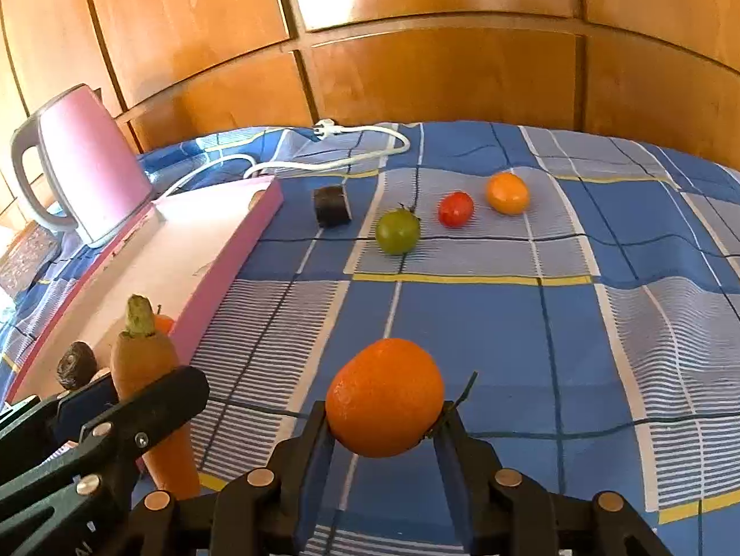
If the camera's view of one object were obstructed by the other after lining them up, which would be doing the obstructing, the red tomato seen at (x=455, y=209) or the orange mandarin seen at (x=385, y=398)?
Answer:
the orange mandarin
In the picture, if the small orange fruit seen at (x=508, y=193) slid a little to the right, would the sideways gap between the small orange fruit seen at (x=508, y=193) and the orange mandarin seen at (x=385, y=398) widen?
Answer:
yes
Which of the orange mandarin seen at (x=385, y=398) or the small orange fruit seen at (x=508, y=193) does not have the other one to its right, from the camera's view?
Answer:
the small orange fruit
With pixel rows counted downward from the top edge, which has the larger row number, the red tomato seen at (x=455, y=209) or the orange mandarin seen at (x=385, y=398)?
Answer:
the orange mandarin
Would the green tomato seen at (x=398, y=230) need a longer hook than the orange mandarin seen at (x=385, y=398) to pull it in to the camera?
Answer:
yes
